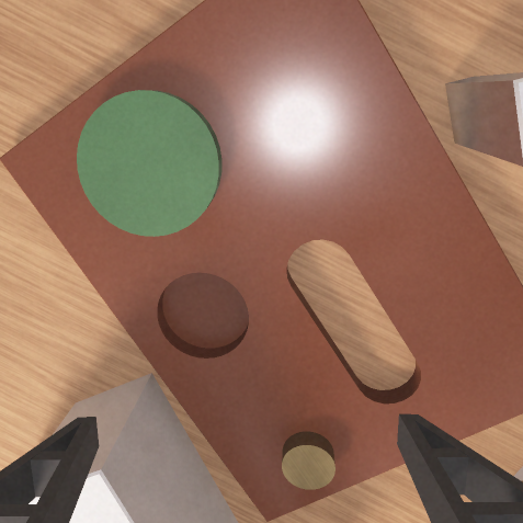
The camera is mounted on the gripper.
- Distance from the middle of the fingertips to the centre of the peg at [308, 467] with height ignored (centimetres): 7
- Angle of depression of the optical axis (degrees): 71
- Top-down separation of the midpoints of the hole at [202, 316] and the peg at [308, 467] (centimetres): 7
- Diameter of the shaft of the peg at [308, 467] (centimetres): 2
